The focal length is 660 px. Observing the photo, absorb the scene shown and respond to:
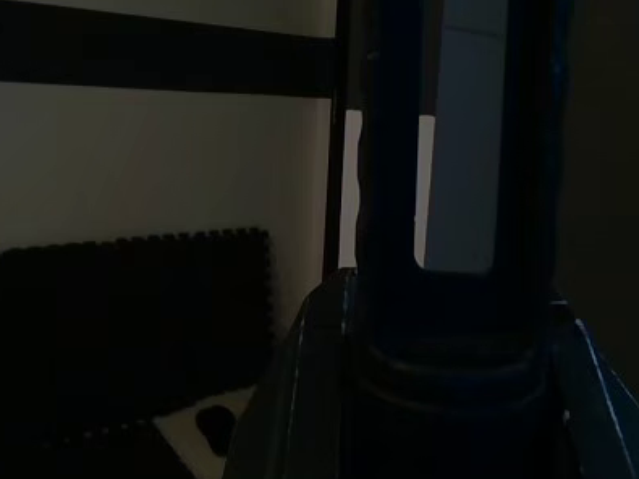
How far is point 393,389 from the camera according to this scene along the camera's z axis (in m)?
0.070

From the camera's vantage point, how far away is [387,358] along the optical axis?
2.75 inches

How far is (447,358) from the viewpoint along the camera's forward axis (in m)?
0.070

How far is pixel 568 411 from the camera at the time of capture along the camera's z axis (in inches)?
2.73

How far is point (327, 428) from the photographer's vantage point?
7.0cm

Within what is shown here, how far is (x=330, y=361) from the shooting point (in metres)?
0.077

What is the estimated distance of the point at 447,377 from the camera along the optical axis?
6.8cm

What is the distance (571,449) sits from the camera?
67mm
